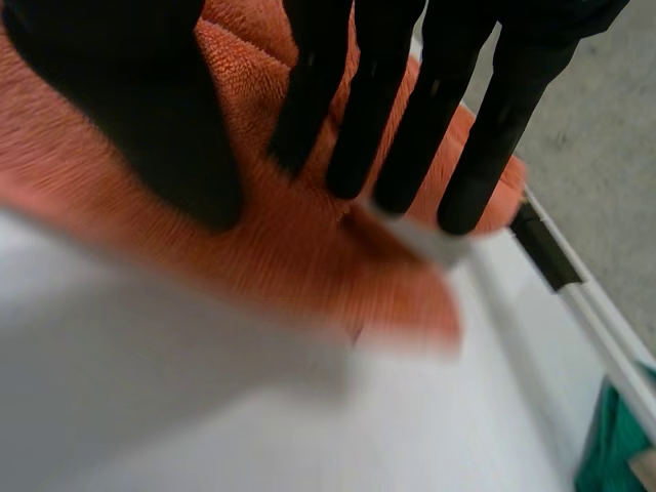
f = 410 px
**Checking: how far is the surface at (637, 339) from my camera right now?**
21.5 in

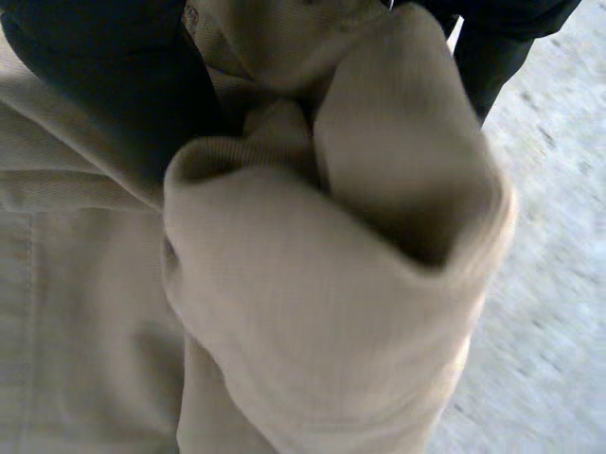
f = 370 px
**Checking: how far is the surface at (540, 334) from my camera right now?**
21.0 in

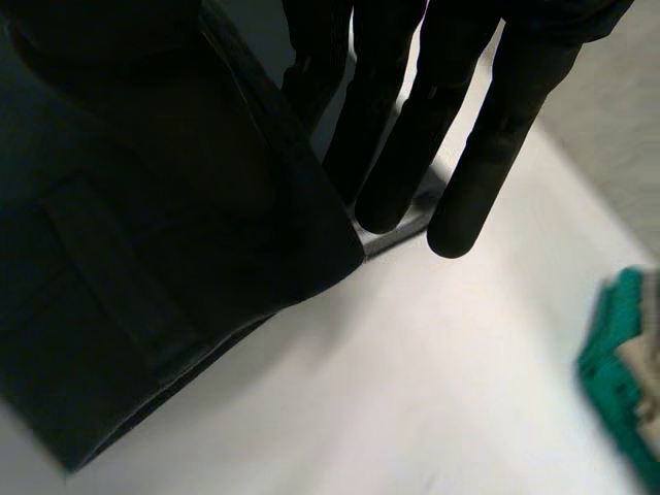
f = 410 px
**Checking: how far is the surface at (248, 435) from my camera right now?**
6.3 in

